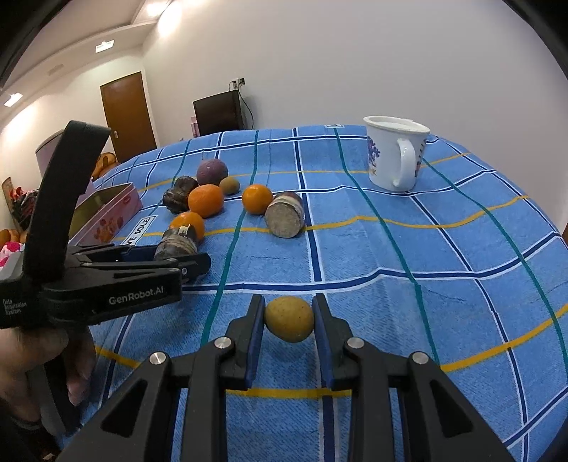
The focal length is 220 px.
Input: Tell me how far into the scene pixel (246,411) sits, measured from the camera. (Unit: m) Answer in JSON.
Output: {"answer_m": 0.097}
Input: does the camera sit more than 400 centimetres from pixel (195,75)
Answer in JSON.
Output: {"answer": false}
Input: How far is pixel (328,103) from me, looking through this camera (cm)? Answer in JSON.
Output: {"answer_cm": 115.3}
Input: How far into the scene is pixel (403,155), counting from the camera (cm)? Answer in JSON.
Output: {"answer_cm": 21.7}
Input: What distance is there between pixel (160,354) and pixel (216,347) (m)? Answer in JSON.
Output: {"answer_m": 0.023}
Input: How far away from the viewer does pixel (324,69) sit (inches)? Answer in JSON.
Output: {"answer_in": 39.9}
